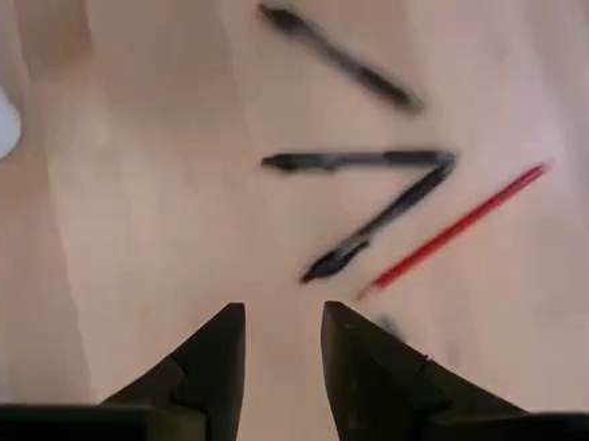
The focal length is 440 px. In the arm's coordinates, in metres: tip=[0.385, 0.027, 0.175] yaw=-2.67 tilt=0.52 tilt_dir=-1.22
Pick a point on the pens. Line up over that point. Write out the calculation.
Pens: pixel (356, 161)
Going straight down, the gripper lands at: (242, 321)
Offset right in the picture ≈ 0.081 m
Offset up in the picture ≈ 0.111 m
Picture right, in the arm's axes = (cos(yaw), sin(yaw)) = (cos(-2.67), sin(-2.67)) = (-0.891, -0.454)
Picture up, in the arm's axes = (-sin(yaw), cos(yaw)) = (0.454, -0.891)
Move = offset right × picture right + offset up × picture up = 0.081 × (-0.891, -0.454) + 0.111 × (0.454, -0.891) = (-0.022, -0.136) m
Target = tip + move = (0.385, 0.027) + (-0.022, -0.136) = (0.363, -0.109) m
Distance to move = √((-0.022)² + (-0.136)²) = 0.138 m
Lined up before the move (within 0.02 m)? 0.138 ≥ 0.02, so no
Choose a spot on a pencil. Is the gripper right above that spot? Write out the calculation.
Pencil: pixel (456, 228)
Going straight down, the gripper lands at: (242, 321)
Offset right in the picture ≈ 0.153 m
Offset up in the picture ≈ 0.065 m
Picture right, in the arm's axes = (cos(yaw), sin(yaw)) = (cos(-2.67), sin(-2.67)) = (-0.891, -0.454)
Picture up, in the arm's axes = (-sin(yaw), cos(yaw)) = (0.454, -0.891)
Move = offset right × picture right + offset up × picture up = 0.153 × (-0.891, -0.454) + 0.065 × (0.454, -0.891) = (-0.107, -0.127) m
Target = tip + move = (0.385, 0.027) + (-0.107, -0.127) = (0.278, -0.100) m
Distance to move = √((-0.107)² + (-0.127)²) = 0.166 m
Lined up (within 0.02 m)? 0.166 ≥ 0.02, so no
